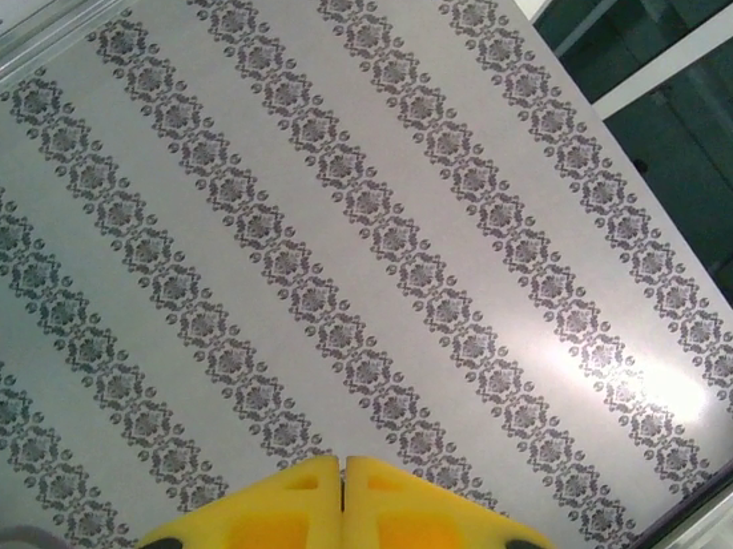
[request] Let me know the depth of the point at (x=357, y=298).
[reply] Approx. 69.1 cm
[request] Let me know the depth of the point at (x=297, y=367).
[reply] Approx. 67.8 cm
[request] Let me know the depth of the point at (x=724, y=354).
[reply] Approx. 74.4 cm
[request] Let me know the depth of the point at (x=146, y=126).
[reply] Approx. 67.0 cm
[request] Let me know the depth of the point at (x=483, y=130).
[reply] Approx. 71.7 cm
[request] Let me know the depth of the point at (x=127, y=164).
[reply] Approx. 66.5 cm
